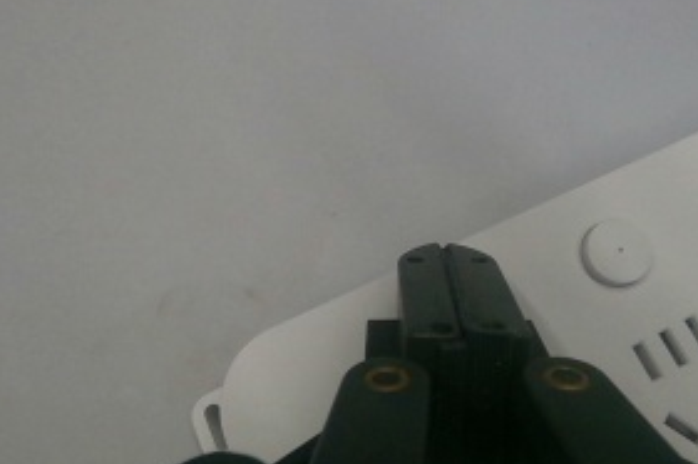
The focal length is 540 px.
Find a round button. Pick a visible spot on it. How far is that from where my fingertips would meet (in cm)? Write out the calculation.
Where the fingertips would meet: pixel (424, 289), depth ≈ 11.2 cm
Round button: pixel (614, 249), depth ≈ 11.4 cm
Forward = object depth - fingertip depth = 11.4 - 11.2 = 0.2 cm
Right of the fingertips ≈ 4.0 cm
Down from the fingertips ≈ -0.8 cm
Distance = √(forward² + right² + down²) = √(0.2² + 4.0² + (-0.8)²) = 4.1 cm
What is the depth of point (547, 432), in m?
0.062
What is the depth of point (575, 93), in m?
0.162
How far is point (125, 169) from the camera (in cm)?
15.3
